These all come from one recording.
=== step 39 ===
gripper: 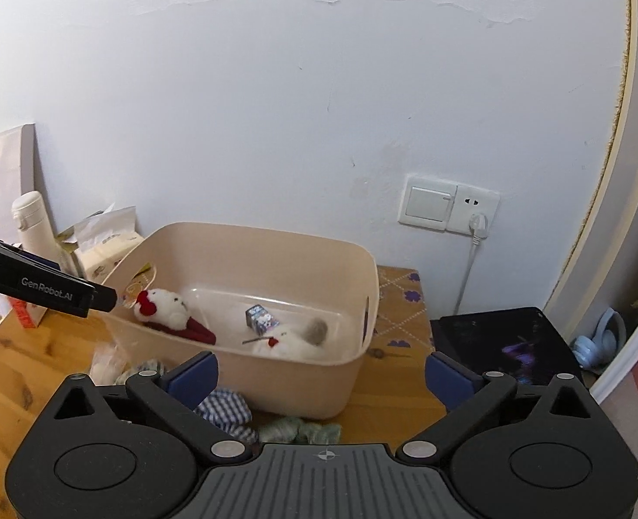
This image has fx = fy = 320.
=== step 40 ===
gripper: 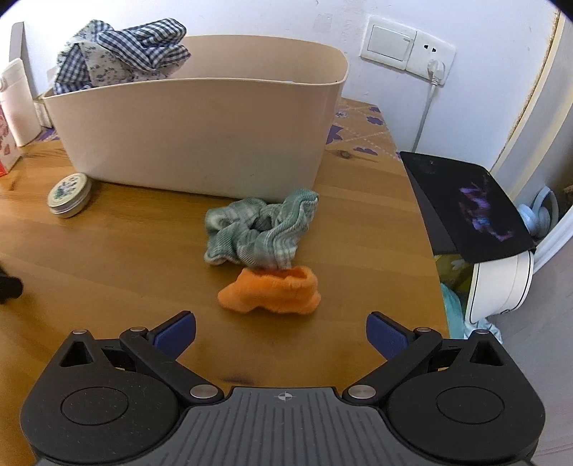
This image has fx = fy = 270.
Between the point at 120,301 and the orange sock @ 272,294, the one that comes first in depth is the orange sock @ 272,294.
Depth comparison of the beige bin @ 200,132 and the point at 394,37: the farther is the point at 394,37.
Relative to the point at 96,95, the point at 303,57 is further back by 12.9 cm.
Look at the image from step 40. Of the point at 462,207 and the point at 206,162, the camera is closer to the point at 206,162.
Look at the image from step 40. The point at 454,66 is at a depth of 33.3 cm.
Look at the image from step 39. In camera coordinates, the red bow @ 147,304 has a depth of 34.3 cm.
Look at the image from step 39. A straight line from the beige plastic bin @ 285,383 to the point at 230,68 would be 44.5 cm long.
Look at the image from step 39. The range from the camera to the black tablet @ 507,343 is 50.6 cm.
